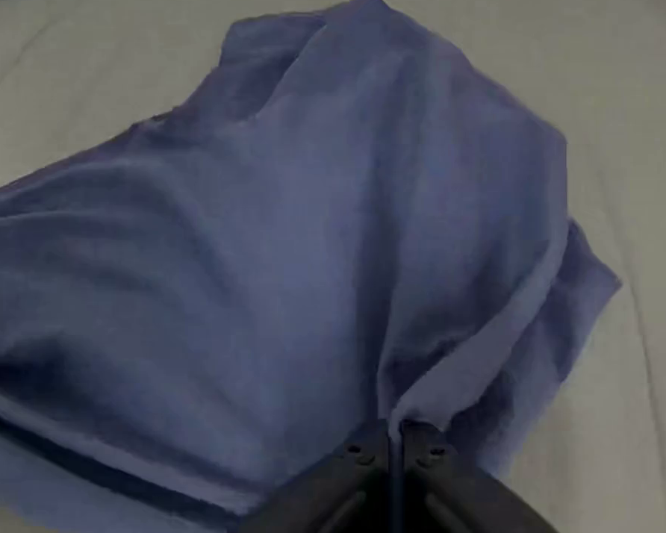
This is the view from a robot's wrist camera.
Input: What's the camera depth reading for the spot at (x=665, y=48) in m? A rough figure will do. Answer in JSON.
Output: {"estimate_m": 0.30}
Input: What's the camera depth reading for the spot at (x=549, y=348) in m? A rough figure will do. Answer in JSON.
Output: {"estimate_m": 0.16}
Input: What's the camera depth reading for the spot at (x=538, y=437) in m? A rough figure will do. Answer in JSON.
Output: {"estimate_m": 0.15}
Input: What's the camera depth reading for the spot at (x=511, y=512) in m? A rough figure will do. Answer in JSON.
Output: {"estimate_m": 0.06}
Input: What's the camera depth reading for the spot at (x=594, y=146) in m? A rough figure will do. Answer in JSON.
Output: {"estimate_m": 0.23}
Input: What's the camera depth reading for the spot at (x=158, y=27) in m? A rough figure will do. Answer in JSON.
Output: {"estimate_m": 0.39}
